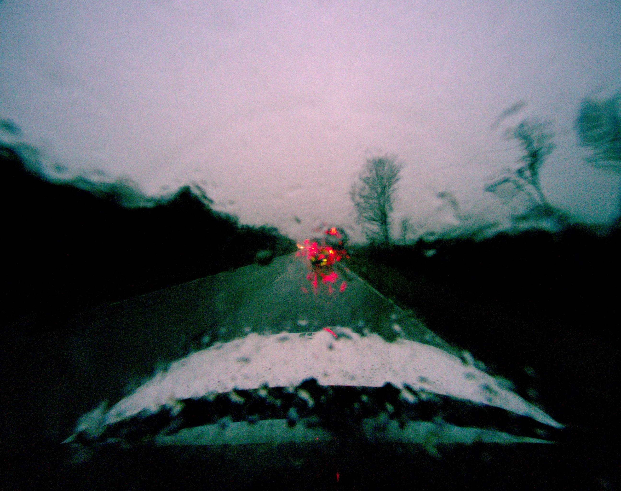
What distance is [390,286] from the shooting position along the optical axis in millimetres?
8813

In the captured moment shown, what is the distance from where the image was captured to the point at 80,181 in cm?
1045

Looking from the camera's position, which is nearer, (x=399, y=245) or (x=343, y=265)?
(x=343, y=265)

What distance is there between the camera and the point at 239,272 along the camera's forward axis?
47.3 feet

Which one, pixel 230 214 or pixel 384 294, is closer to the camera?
pixel 384 294

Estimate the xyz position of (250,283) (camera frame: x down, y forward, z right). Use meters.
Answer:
(1.60, 9.70, -2.70)

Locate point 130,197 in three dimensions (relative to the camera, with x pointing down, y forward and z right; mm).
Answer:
(-2861, 14541, -11525)

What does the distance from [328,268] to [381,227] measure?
20029mm

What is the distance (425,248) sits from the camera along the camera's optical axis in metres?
15.6

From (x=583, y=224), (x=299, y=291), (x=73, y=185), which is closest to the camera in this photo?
(x=299, y=291)

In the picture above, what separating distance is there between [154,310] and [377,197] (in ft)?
99.8

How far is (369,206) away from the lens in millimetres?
34520

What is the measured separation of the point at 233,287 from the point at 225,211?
25669 millimetres

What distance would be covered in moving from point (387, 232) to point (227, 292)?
2956cm

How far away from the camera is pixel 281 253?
43.7 m

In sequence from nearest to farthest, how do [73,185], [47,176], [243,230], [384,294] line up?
[384,294] < [47,176] < [73,185] < [243,230]

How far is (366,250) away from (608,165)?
2777 cm

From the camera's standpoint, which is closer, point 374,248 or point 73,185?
point 73,185

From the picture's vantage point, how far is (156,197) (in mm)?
18298

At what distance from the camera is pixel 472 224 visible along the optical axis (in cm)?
1133

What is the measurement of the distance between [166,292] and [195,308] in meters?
3.06

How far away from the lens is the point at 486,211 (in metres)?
10.9

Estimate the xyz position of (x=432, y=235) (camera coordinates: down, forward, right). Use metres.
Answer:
(-0.60, 15.42, 7.80)
